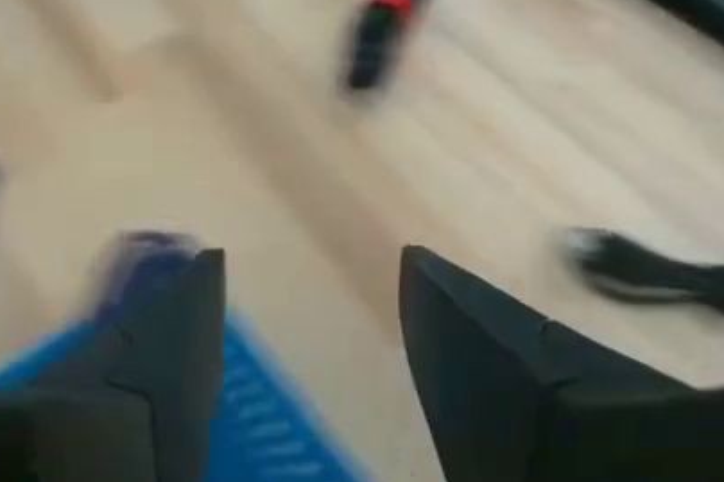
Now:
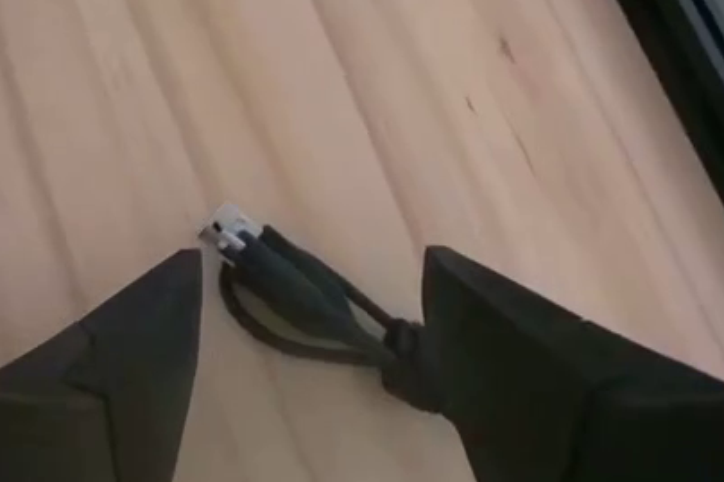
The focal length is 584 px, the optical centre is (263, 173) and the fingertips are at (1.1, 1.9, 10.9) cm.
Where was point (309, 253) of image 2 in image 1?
[632, 242]
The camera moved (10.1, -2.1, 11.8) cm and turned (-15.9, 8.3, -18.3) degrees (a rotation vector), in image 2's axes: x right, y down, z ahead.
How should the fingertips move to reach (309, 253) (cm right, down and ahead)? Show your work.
Same point in image 1: (632, 242)
Lens distortion: small
With the camera's turn undone = (632, 242) rotated by (15.9, -8.3, 18.3) degrees = (507, 173)
Disparity in x = 507 - 309 = 198 px
Pixels from centre = 507 - 263 = 244 px
Depth = (focal length · move right - pixels from centre · move ahead) / disparity = (584 · 10.1 - 244 · 11.8) / 198 = (5898.4 - 2879.2) / 198 = 3019.2 / 198 = 15.2 cm
Right of the camera = (x - centre x) · depth / focal length = (309 - 263) · 15.2 / 584 = 1.2 cm
Down from the camera = (y - centre y) · depth / focal length = (253 - 173) · 15.2 / 584 = 2.1 cm
From the fingertips = (right, down, depth) - fingertips = (1.2, 2.1, 15.2) - (1.1, 1.9, 10.9) = (0.1, 0.2, 4.3) cm
Between the fingers? no
